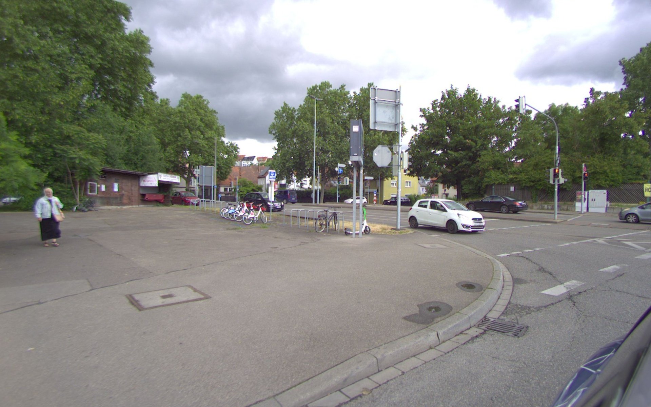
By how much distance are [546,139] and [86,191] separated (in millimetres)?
48521

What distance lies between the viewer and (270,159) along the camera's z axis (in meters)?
60.1

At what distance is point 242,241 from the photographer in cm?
1077

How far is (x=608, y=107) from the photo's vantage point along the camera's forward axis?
2845 centimetres

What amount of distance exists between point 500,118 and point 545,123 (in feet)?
32.7

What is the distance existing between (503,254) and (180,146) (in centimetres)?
5741

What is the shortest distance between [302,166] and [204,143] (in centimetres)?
1795

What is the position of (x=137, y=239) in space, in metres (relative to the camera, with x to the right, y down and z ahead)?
(-5.96, 1.24, 10.92)

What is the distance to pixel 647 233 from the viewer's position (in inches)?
588

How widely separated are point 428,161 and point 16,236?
45815 mm

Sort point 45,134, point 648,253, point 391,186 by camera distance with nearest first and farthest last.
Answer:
1. point 648,253
2. point 45,134
3. point 391,186

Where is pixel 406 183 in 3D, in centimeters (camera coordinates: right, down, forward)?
(1909, -335, 7527)

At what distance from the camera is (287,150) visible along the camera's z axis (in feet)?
190

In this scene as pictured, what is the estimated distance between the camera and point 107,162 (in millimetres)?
26772

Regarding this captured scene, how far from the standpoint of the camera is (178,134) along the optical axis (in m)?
59.2

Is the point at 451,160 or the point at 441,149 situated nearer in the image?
the point at 451,160

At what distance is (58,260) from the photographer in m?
7.24

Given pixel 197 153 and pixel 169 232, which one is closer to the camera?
pixel 169 232

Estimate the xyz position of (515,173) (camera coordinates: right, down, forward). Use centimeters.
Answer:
(1948, -248, 3378)

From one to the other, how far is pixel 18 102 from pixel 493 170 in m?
39.7

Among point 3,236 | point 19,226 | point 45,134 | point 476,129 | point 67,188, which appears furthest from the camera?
point 476,129

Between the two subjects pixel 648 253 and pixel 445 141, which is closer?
pixel 648 253

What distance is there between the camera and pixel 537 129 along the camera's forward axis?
35.2 metres
